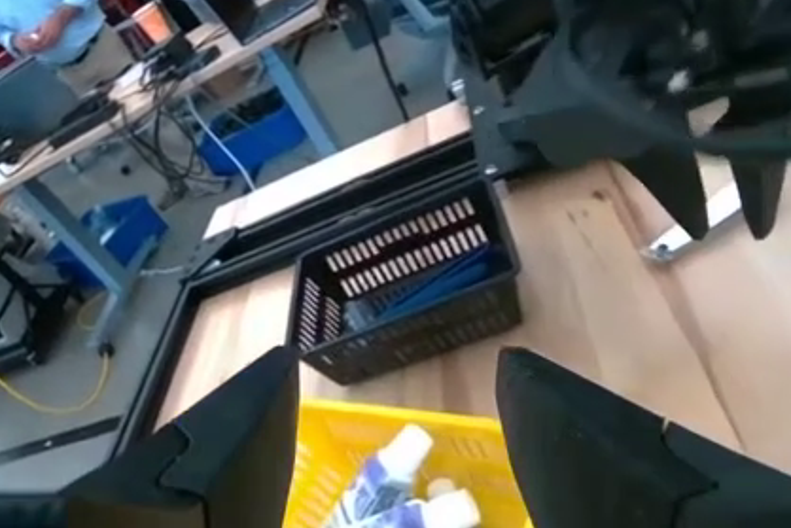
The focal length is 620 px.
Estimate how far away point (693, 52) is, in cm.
22.6
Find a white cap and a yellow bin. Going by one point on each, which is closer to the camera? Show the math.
White cap: pixel (451, 511), depth ≈ 26.5 cm
Yellow bin: pixel (347, 430), depth ≈ 33.1 cm
Compare the depths: 26.5 < 33.1
Closer: white cap
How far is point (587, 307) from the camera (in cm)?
36.3
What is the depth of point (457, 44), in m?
0.47
